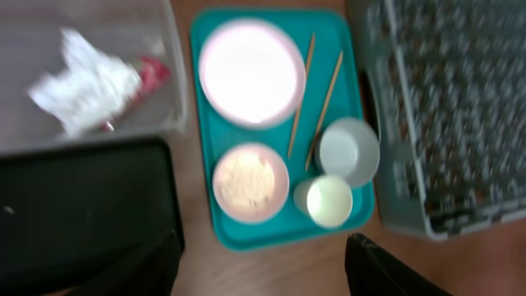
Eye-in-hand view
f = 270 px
Q1. How big is the sideways gap from the hand to the tray at (289,227), and which way? (Unit: centimetres) A rough figure will do. Leave out the unit. Positive means left.
A1. -5

Q2. Question for the scene: gripper goes 12 cm ahead in its facing direction — is the tray at (289,227) still beyond it? Write 1 for yes and 0 for no.
A2. 1

